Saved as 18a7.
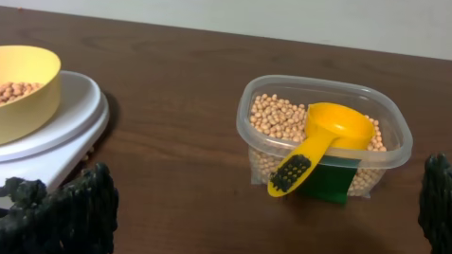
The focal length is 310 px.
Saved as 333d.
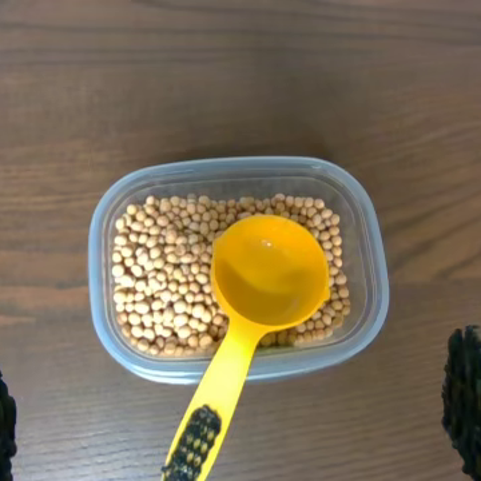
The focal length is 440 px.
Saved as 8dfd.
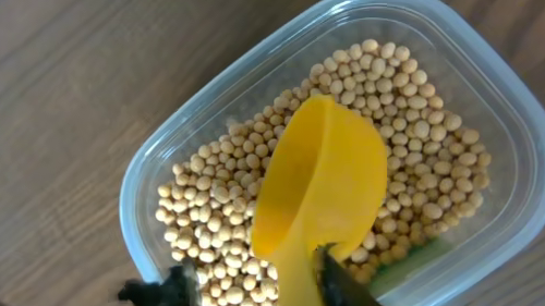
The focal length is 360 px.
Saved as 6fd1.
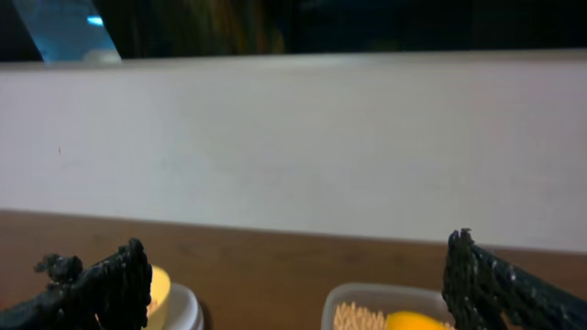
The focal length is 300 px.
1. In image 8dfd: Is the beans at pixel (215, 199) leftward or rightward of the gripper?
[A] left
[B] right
A
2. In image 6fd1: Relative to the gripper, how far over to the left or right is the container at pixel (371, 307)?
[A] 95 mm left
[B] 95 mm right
B
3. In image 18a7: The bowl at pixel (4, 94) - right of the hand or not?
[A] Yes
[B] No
B
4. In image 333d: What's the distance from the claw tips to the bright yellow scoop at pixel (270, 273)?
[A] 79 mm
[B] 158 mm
B
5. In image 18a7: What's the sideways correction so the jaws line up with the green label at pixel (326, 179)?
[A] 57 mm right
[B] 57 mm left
A
